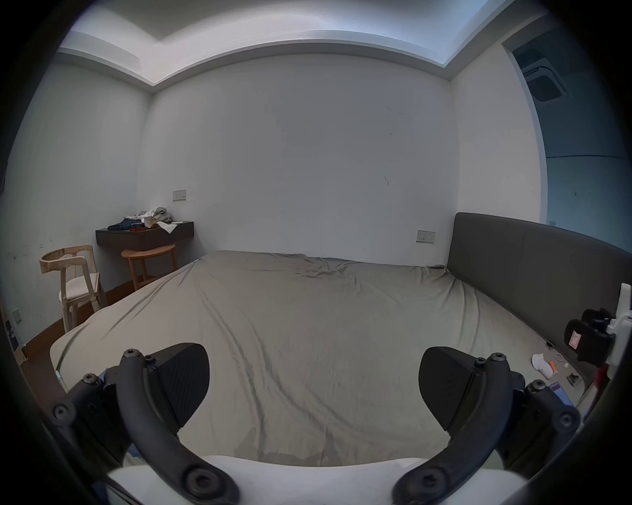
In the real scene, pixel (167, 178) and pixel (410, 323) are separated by 2.26 m, point to point.
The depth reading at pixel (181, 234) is 1.32 m.
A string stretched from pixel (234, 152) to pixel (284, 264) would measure 1.04 m.
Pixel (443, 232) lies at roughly 1.36 m from the camera.
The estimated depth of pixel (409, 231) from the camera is 1.39 m.
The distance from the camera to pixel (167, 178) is 1.40 m.
